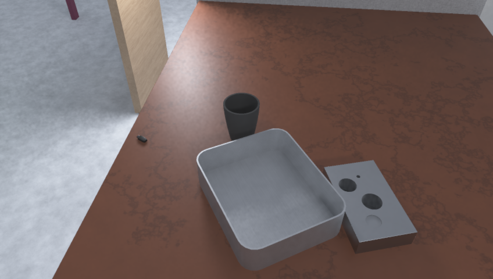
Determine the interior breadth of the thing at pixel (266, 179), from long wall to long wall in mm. Roughly 219 mm
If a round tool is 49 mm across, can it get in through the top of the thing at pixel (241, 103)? Yes
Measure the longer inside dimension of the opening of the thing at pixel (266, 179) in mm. Roughly 270 mm
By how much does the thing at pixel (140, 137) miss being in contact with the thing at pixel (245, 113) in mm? Roughly 206 mm
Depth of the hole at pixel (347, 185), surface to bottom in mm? Roughly 37 mm
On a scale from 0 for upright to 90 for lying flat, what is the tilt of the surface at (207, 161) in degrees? Roughly 0°
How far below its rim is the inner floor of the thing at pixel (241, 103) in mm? Roughly 98 mm
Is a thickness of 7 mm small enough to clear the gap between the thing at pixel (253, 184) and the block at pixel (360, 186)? No
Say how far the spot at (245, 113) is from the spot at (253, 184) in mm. Roughly 208 mm
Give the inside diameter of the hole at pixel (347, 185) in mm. Roughly 38 mm
